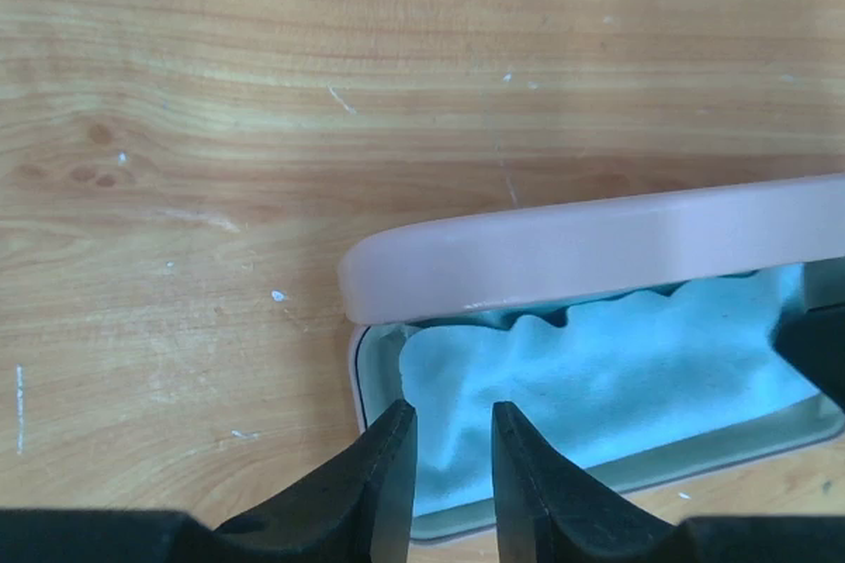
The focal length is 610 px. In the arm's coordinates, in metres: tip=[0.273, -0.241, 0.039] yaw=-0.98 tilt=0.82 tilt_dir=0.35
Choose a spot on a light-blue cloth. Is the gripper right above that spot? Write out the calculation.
Light-blue cloth: at (657, 370)
Where the gripper would land: (434, 395)
Error right in the picture ≈ 0.072 m
Error up in the picture ≈ 0.005 m
Picture right, in the arm's axes = (cos(yaw), sin(yaw)) = (cos(-0.98), sin(-0.98)) = (0.557, -0.830)
Picture up, in the arm's axes = (-sin(yaw), cos(yaw)) = (0.830, 0.557)
Move = error right * picture right + error up * picture up = 0.072 * (0.557, -0.830) + 0.005 * (0.830, 0.557) = (0.044, -0.057) m
Goal = tip + move = (0.273, -0.241) + (0.044, -0.057) = (0.317, -0.298) m
Length of the move = sqrt(0.044^2 + (-0.057)^2) = 0.072 m
Lined up (within 0.02 m)? 0.072 >= 0.02, so no
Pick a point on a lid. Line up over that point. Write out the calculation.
Lid: at (537, 255)
Where the gripper would land: (434, 395)
Error right in the picture ≈ 0.000 m
Error up in the picture ≈ 0.036 m
Picture right, in the arm's axes = (cos(yaw), sin(yaw)) = (cos(-0.98), sin(-0.98)) = (0.557, -0.830)
Picture up, in the arm's axes = (-sin(yaw), cos(yaw)) = (0.830, 0.557)
Move = error right * picture right + error up * picture up = 0.000 * (0.557, -0.830) + 0.036 * (0.830, 0.557) = (0.030, 0.020) m
Goal = tip + move = (0.273, -0.241) + (0.030, 0.020) = (0.303, -0.221) m
Length of the move = sqrt(0.030^2 + 0.020^2) = 0.036 m
Lined up already (within 0.02 m)? 0.036 >= 0.02, so no
